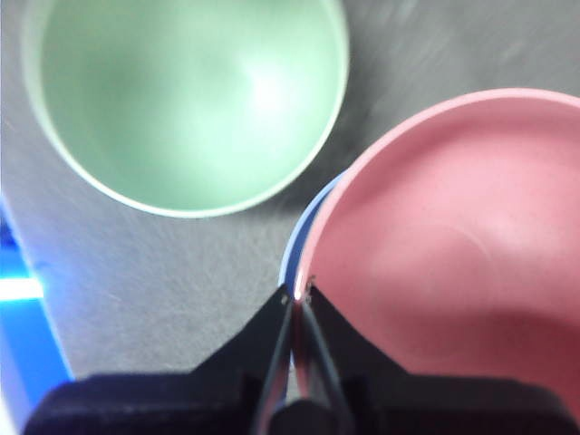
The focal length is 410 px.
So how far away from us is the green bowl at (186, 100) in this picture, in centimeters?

26.4

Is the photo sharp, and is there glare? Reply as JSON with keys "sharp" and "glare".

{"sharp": false, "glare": true}

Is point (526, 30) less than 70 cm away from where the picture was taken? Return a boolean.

True

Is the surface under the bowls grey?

Yes, it's grey.

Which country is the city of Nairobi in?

Nairobi is in Kenya.

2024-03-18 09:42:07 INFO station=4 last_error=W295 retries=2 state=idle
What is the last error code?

W295

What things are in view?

Green bowl, pinkish-red bowl, blue rim, dark gripper, bright blue object

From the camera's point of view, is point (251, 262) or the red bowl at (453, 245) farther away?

point (251, 262)

